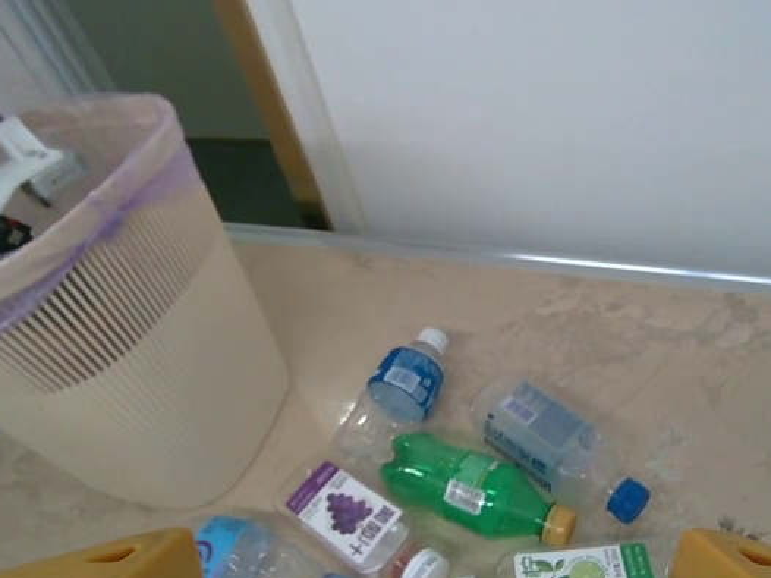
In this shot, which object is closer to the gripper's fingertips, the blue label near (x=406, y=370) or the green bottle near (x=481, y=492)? green bottle
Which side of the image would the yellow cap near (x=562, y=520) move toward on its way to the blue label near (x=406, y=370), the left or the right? left
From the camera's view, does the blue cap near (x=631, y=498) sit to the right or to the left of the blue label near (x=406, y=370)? right
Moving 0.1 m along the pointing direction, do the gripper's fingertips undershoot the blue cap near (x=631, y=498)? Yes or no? Yes.
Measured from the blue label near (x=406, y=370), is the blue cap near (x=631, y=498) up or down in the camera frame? down
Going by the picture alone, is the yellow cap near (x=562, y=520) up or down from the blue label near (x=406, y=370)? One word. down
